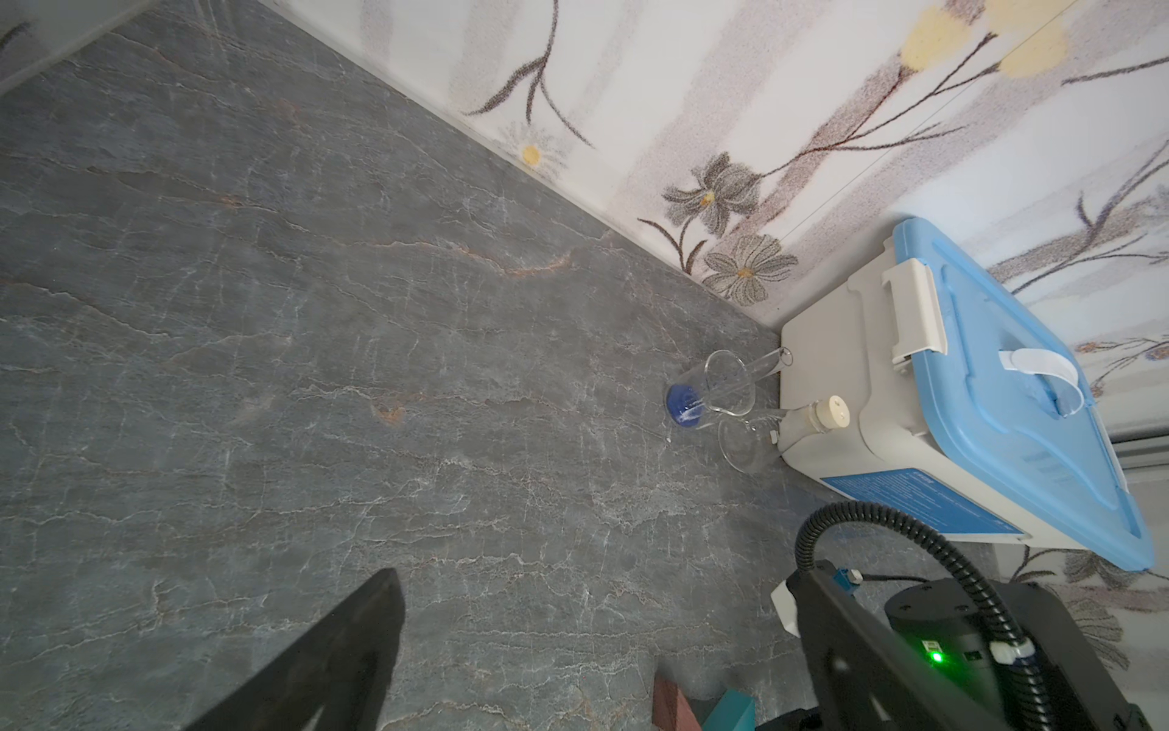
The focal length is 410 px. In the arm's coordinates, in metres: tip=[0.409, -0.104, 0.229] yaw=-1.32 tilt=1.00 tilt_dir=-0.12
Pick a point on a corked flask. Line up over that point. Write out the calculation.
Corked flask: at (816, 417)
Going straight down, the gripper lands at: (433, 576)
Error right in the picture: about 0.278 m
Error up in the picture: about 0.113 m
Picture right, in the arm's axes = (cos(yaw), sin(yaw)) = (cos(-1.32), sin(-1.32)) = (0.248, -0.969)
Picture up, in the arm's axes = (-sin(yaw), cos(yaw)) = (0.969, 0.248)
Move = error right * picture right + error up * picture up = 0.278 * (0.248, -0.969) + 0.113 * (0.969, 0.248) = (0.178, -0.241) m
New position = tip + move = (0.409, -0.104) + (0.178, -0.241) = (0.587, -0.345) m
Length of the move = sqrt(0.178^2 + (-0.241)^2) = 0.300 m
Lined up to begin with (within 0.02 m)? 0.300 >= 0.02, so no
